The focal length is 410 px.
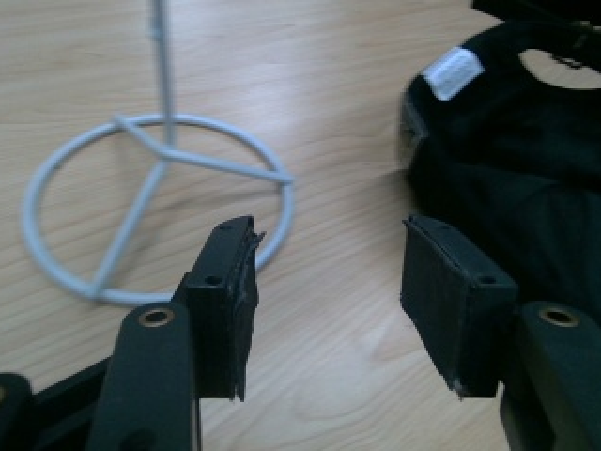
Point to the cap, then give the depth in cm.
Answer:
[568,188], 23.8 cm

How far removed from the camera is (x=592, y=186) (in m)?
0.242

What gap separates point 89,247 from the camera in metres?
0.191

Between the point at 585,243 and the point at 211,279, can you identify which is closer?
the point at 211,279

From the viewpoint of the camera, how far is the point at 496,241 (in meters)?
0.187

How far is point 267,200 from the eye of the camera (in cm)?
22.8

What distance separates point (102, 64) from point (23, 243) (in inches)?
6.29

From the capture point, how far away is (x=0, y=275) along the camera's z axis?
17.5 centimetres

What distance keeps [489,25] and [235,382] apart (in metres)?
0.482

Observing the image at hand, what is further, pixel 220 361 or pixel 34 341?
pixel 34 341

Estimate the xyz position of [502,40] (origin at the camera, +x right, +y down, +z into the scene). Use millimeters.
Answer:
(112, -103, 229)

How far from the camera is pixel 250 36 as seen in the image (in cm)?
34.3

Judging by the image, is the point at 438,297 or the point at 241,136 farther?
the point at 241,136

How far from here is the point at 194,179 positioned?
0.229m

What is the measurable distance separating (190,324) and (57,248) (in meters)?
0.154

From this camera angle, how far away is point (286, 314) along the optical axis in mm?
185

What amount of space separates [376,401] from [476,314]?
0.110 m

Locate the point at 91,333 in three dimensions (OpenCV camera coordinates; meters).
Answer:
(-0.087, 0.045, 0.165)
